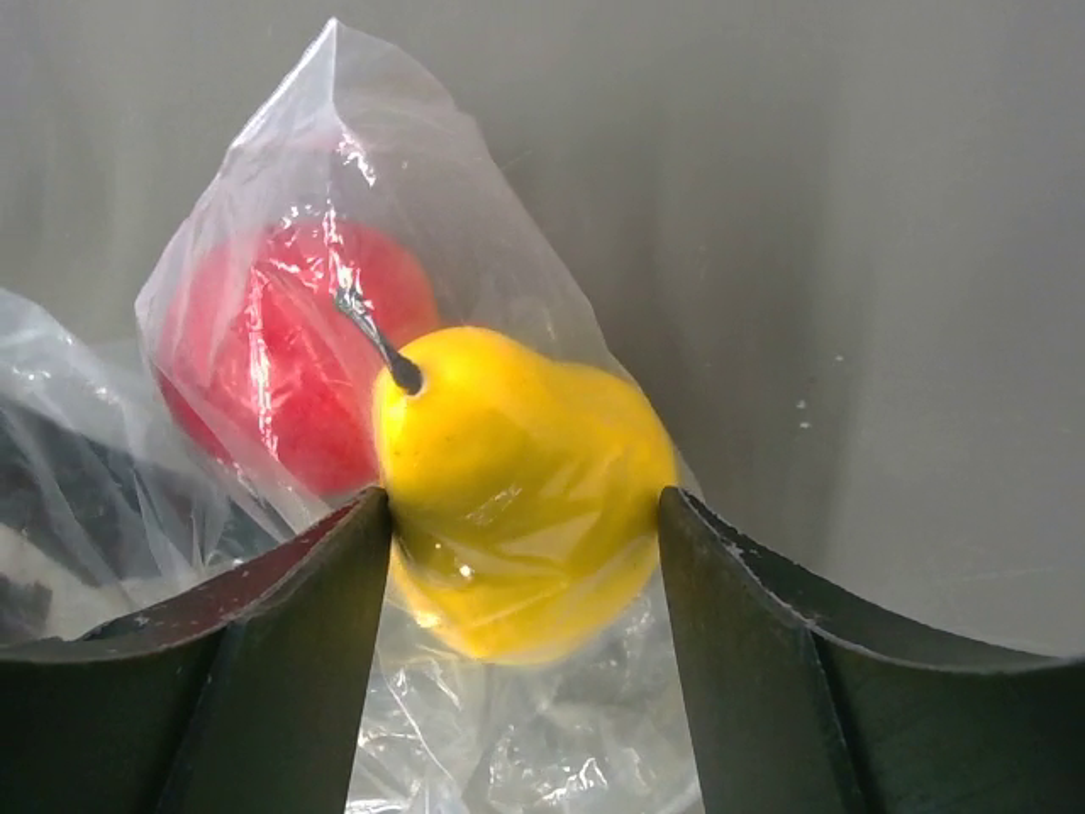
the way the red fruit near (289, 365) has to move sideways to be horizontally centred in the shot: right.
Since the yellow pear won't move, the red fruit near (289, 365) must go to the right in the image to meet it.
